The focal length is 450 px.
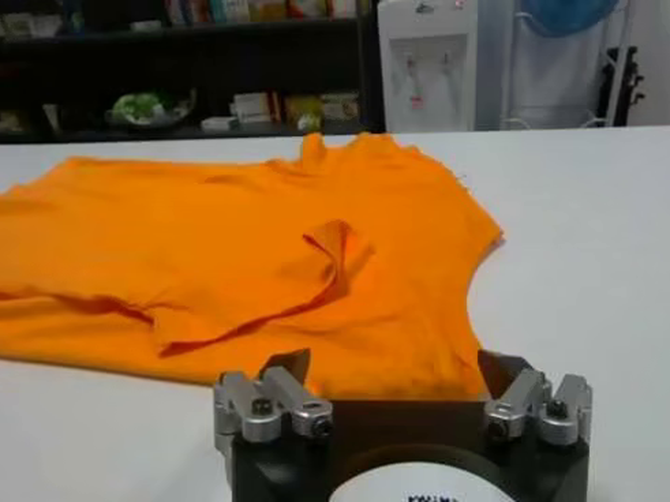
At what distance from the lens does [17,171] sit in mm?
636

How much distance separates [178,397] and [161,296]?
0.098 meters

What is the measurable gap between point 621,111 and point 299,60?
1244mm

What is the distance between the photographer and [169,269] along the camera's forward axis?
366mm

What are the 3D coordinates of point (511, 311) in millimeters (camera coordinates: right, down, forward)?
(113, 39, 276)

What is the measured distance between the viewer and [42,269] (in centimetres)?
39.1

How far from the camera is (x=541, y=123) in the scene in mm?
1734

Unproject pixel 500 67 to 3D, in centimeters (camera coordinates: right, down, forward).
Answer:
(63.7, -70.6, 166.7)

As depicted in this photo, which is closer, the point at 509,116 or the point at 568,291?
the point at 568,291

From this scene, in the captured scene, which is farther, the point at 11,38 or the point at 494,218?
the point at 11,38

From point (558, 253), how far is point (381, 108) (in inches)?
61.42

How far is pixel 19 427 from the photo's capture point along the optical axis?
254mm

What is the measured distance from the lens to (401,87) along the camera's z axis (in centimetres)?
145.4

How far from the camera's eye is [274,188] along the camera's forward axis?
1.549ft

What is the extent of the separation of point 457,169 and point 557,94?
1504 millimetres

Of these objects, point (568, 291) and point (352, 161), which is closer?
point (568, 291)

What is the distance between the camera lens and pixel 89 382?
27.5cm

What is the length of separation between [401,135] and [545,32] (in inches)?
40.52

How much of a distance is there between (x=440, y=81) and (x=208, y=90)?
3.585 ft

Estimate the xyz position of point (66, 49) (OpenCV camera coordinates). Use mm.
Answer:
(-1193, -898, 2093)

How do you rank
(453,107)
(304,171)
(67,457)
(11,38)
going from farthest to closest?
(11,38)
(453,107)
(304,171)
(67,457)

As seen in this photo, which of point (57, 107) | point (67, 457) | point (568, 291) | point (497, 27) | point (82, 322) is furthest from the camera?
point (57, 107)

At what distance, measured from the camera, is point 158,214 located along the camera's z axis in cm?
45.8
